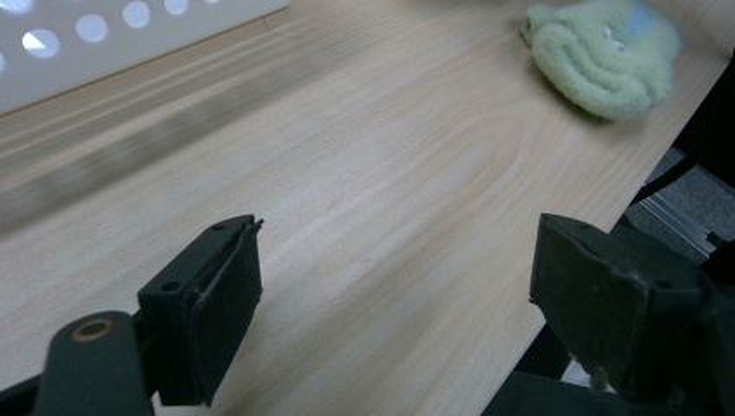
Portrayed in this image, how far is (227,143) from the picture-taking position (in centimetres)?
13.8

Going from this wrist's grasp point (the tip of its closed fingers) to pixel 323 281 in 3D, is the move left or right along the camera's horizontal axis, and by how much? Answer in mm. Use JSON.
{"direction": "left", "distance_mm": 24}

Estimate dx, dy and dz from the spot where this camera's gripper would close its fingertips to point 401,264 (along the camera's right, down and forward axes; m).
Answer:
(0.002, 0.012, 0.018)

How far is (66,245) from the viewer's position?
10.9 cm

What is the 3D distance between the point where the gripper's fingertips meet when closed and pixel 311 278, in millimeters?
33

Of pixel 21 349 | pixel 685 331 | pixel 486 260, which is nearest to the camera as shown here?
pixel 685 331

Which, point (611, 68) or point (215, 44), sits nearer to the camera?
point (215, 44)

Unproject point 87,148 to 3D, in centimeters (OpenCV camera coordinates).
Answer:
(-9.3, -2.0, 12.4)

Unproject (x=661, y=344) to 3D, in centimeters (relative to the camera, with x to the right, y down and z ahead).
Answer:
(4.8, 2.2, 6.1)

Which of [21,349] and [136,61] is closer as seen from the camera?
[21,349]

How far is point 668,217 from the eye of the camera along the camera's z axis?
1.110 m

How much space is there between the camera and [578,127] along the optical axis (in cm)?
19.1

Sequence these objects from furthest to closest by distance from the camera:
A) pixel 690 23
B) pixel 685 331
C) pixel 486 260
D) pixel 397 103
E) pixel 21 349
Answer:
pixel 690 23 → pixel 397 103 → pixel 486 260 → pixel 21 349 → pixel 685 331

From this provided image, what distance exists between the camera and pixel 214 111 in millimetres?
143

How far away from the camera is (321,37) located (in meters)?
0.178

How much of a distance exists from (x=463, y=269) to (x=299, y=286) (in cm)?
5.9

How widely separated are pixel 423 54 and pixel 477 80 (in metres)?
0.030

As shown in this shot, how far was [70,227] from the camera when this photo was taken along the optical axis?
0.111m

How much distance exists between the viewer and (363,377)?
0.111m

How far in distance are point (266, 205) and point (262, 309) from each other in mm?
36

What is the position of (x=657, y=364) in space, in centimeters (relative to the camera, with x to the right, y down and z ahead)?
(4.8, 2.6, 6.2)

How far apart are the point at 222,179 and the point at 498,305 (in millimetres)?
106

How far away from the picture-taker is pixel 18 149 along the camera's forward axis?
11.9cm

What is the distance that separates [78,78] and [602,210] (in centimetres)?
21.4

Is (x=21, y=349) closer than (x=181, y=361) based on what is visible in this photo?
No

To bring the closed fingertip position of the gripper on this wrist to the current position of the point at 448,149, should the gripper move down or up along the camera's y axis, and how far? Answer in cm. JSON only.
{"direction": "up", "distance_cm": 3.3}
